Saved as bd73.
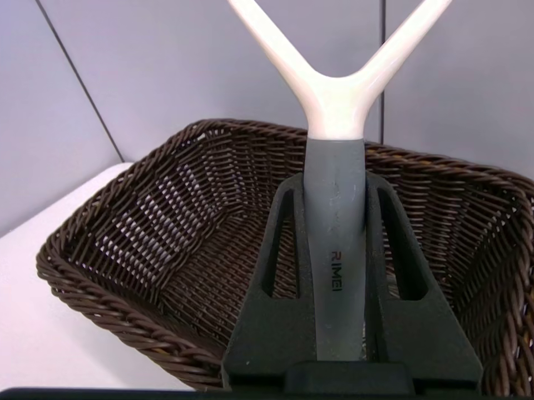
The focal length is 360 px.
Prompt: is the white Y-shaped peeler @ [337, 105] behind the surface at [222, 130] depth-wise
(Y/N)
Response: N

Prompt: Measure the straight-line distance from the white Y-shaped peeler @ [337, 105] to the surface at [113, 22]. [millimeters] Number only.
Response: 352

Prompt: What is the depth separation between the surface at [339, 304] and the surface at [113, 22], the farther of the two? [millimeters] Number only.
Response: 255

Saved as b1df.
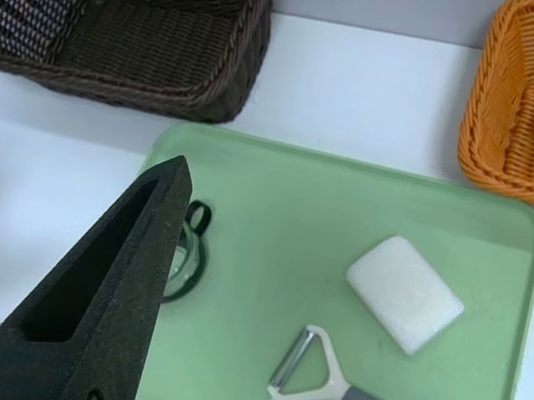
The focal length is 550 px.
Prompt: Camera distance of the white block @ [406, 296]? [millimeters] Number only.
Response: 429

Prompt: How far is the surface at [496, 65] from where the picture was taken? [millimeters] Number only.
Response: 435

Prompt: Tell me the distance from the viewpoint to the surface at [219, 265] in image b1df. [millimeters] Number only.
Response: 510

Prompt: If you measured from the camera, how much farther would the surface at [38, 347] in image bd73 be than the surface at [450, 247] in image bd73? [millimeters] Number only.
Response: 64

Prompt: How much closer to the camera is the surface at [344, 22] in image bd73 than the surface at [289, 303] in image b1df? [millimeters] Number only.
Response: 249

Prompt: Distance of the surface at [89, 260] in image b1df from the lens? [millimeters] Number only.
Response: 93

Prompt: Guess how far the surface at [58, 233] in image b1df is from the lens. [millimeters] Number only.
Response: 572

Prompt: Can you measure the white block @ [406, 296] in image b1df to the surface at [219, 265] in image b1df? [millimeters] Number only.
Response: 173

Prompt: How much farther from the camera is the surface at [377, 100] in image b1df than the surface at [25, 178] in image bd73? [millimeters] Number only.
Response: 85

